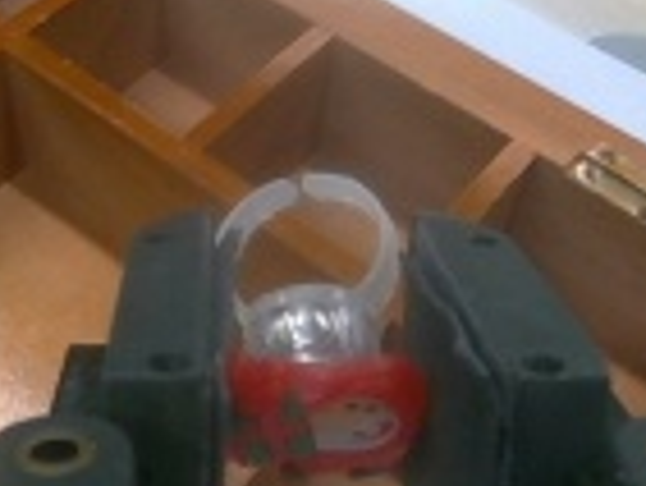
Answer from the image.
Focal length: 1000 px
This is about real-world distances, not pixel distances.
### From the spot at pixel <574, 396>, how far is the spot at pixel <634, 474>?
They're about 0.7 cm apart.

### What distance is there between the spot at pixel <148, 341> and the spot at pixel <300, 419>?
Best guess: 1.8 cm.

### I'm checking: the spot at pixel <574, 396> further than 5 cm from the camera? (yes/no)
Yes.

